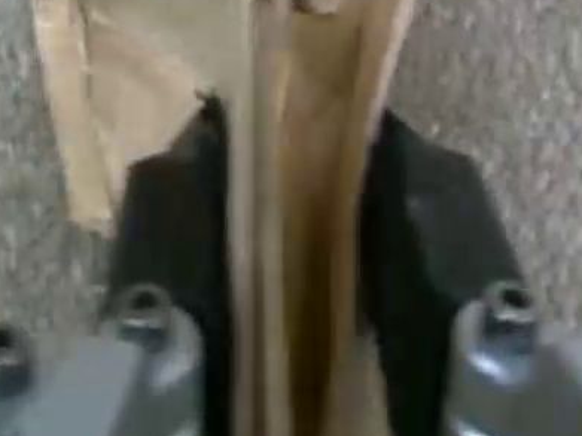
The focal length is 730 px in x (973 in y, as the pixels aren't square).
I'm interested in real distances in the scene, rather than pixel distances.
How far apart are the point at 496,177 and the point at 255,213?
54 millimetres

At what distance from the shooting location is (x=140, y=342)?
0.279 ft

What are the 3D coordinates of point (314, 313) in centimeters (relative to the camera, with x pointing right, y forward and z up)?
(0.3, 11.6, -1.1)

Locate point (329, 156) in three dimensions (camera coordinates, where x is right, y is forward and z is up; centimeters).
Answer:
(0.6, 11.6, 0.7)

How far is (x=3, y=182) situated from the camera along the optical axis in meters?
0.12

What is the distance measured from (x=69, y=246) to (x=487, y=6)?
0.09m

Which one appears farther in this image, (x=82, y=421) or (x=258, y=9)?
(x=258, y=9)

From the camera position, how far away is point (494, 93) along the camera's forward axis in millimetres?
140

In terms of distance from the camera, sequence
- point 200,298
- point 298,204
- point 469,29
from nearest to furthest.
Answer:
point 200,298 → point 298,204 → point 469,29

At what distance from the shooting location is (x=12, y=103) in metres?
0.12

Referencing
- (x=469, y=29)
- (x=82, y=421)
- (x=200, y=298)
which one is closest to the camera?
(x=82, y=421)

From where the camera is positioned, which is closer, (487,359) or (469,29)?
(487,359)

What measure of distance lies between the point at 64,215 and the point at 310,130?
4.6 cm

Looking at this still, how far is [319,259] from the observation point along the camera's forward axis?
0.12m

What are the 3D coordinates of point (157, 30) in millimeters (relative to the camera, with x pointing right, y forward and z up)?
(-23, 122, 24)

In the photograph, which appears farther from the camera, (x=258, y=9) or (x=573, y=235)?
(x=573, y=235)

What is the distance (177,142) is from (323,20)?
0.088ft

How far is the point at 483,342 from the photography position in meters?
0.09

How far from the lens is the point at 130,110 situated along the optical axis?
12.2cm

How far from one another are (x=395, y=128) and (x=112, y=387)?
0.06m

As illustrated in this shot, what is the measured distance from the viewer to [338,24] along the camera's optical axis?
114mm

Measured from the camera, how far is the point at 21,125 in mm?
125

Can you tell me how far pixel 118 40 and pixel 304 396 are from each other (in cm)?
5.5
